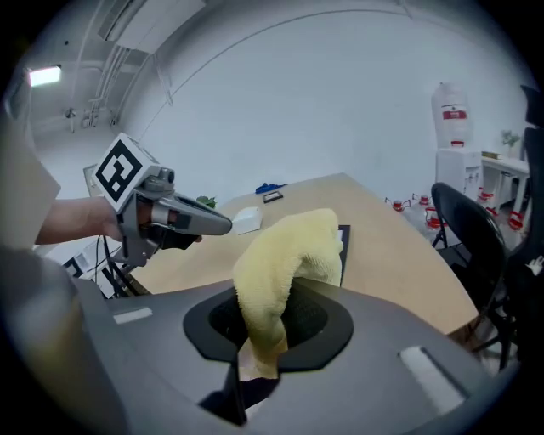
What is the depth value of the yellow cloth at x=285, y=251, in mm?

79

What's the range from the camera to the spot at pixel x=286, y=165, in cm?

96.6

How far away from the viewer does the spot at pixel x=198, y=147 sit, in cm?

106.4

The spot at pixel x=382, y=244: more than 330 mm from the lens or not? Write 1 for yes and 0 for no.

0

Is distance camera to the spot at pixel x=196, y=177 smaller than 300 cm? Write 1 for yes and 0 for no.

1

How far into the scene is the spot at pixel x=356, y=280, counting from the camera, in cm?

15.8

